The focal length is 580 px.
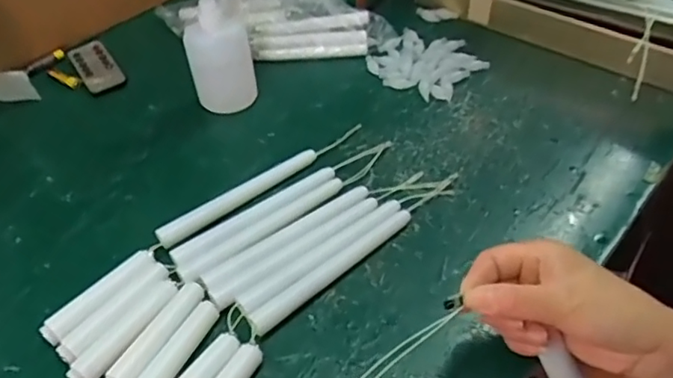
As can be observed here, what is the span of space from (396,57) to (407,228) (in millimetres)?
226

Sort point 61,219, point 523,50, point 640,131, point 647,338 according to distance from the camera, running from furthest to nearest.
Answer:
point 523,50, point 640,131, point 61,219, point 647,338

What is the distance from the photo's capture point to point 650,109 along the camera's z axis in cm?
55.8

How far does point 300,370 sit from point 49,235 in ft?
0.804

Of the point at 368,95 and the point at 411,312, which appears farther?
the point at 368,95

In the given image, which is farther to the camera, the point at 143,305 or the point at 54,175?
the point at 54,175

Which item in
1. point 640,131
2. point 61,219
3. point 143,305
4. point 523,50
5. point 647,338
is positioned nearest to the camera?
point 647,338

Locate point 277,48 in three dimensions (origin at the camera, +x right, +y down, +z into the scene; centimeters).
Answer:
(-6.3, -14.9, 61.8)

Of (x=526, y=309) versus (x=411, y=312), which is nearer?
(x=526, y=309)

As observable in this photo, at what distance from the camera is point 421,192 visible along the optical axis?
1.613 feet

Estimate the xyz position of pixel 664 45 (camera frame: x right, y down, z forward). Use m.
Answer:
(0.298, -0.131, 0.528)

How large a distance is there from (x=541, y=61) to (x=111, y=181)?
1.458 ft

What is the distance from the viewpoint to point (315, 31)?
609 millimetres

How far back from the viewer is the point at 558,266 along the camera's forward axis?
34.4 centimetres

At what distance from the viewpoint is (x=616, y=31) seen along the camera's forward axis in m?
0.554

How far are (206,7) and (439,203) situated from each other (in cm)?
26.2

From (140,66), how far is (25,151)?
0.146 meters

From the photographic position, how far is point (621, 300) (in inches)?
12.95

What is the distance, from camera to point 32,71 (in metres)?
0.627

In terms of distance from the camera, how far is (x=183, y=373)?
38.3cm

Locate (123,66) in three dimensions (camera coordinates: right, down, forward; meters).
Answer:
(-0.229, -0.131, 0.621)

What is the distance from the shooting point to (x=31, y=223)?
48.9 centimetres

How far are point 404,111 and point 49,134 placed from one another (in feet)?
1.131
